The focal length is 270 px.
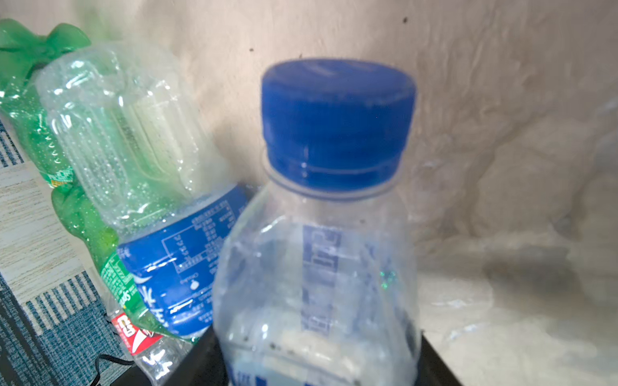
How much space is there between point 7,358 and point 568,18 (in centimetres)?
86.1

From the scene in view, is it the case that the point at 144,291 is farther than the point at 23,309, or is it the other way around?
the point at 23,309

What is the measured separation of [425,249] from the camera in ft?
0.358

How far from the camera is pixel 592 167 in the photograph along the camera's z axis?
0.234 ft

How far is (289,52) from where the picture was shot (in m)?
0.107

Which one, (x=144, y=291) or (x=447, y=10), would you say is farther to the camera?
(x=144, y=291)

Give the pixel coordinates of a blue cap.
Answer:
[337, 126]

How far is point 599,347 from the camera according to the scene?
8.8 cm

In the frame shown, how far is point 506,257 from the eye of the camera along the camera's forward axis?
9.3cm

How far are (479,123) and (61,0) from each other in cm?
29.2

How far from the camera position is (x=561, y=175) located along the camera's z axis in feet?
0.248

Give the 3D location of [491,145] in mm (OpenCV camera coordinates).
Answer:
(56, -14, 82)

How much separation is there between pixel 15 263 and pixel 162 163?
0.702 meters

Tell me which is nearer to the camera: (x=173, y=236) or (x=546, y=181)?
(x=546, y=181)

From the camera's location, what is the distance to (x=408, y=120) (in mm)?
91

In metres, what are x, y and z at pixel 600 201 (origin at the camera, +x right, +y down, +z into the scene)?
(0.079, 0.002, 0.073)

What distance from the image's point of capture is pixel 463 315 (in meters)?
0.112

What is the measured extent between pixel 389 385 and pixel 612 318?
0.075 m
